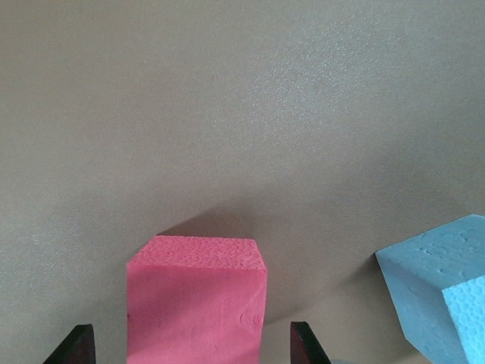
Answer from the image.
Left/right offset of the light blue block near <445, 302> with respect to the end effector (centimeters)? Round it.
11 cm right, roughly.

